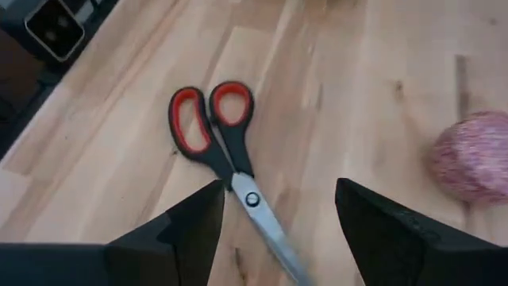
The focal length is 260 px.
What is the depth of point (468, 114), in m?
0.22
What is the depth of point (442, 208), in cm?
18.9
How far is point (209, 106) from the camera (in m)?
0.22
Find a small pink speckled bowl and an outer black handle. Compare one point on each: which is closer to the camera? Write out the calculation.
Small pink speckled bowl: pixel (470, 149), depth: about 16.6 cm
Outer black handle: pixel (233, 129), depth: about 21.2 cm
Depths: 16.6 < 21.2
Closer to the camera: small pink speckled bowl
